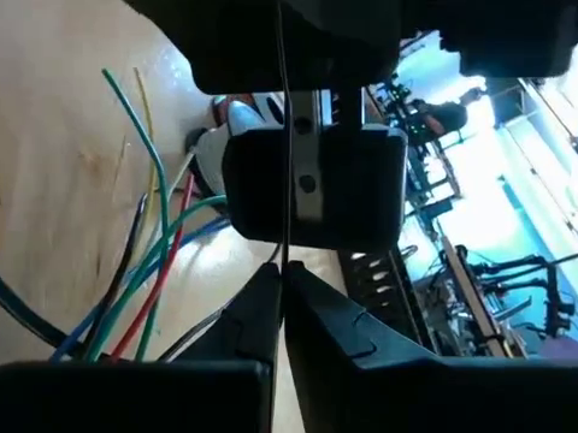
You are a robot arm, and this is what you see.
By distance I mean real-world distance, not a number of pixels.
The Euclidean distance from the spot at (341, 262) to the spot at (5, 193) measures 29.7 centimeters.
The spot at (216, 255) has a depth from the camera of 20.1 centimeters.
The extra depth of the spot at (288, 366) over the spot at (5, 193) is 10.2 centimeters.
